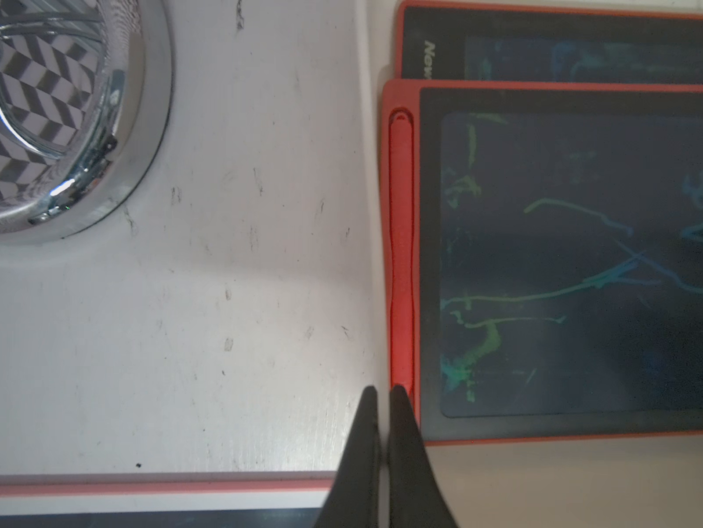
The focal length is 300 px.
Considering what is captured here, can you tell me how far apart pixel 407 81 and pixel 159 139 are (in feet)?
0.393

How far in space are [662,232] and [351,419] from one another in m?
0.173

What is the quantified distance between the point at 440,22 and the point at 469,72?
0.024 meters

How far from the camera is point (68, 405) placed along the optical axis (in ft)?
0.483

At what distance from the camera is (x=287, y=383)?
14.7 cm

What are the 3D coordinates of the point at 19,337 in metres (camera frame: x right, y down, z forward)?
(-0.165, 0.034, 0.147)

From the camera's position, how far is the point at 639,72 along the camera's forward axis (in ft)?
0.457

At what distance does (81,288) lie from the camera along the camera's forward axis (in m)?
0.146

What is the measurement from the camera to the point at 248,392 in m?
0.147

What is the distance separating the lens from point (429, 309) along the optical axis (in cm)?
14.1

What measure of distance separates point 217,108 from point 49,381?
152 mm

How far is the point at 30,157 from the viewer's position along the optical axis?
136mm

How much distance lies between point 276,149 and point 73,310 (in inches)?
4.95

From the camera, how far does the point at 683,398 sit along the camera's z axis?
0.491ft

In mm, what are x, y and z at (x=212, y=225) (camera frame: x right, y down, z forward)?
(-68, -18, 146)

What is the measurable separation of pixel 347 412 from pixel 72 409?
138 millimetres

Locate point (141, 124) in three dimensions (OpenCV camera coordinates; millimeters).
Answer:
(-93, -58, 132)

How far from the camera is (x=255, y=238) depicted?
14.6 cm
